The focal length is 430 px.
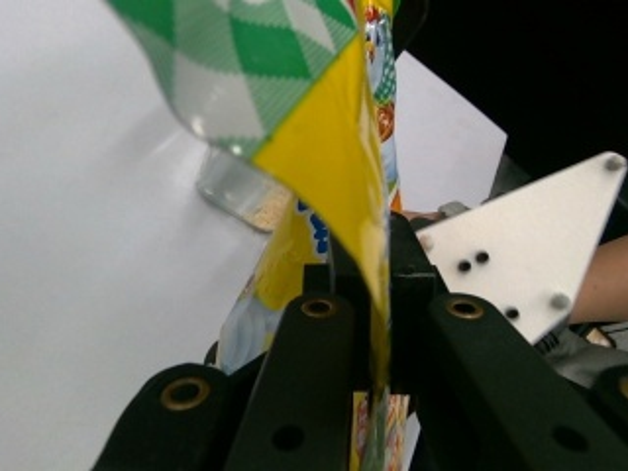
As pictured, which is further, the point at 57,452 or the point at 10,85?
the point at 10,85

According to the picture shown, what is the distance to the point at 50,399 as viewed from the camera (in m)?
0.219

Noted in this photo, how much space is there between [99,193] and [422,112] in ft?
1.094

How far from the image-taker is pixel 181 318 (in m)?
0.265

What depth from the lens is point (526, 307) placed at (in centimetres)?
14.5

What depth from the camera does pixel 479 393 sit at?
5.4 cm

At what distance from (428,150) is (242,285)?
0.255 m

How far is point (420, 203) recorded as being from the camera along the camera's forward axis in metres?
0.401

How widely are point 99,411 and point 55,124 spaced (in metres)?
0.184

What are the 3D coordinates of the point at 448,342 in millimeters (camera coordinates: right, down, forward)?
(21, 16, 65)

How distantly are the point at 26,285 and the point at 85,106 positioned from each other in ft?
0.430

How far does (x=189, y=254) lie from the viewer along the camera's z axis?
0.284 meters

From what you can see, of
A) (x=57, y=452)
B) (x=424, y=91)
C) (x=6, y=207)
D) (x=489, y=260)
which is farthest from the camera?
(x=424, y=91)

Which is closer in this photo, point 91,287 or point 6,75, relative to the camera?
point 91,287

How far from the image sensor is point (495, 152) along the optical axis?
490 millimetres

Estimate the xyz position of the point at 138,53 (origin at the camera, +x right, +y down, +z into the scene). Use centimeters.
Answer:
(-13.7, -14.2, 33.5)

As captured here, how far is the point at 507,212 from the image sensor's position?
0.151 meters

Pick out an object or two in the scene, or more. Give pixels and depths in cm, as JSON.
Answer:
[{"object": "jar", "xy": [236, 195], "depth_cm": 31.7}]
